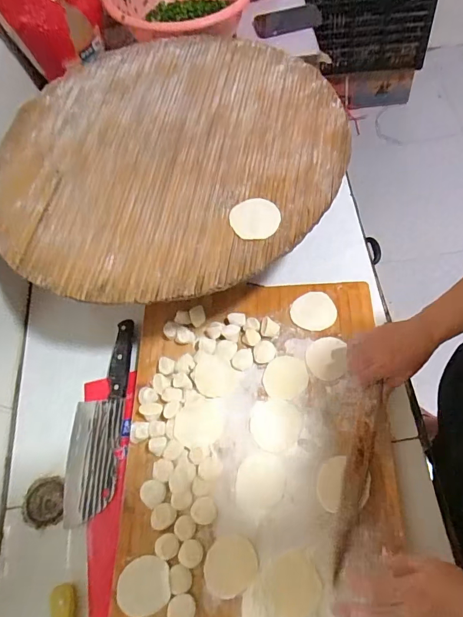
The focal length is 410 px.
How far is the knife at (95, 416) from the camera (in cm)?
60.5
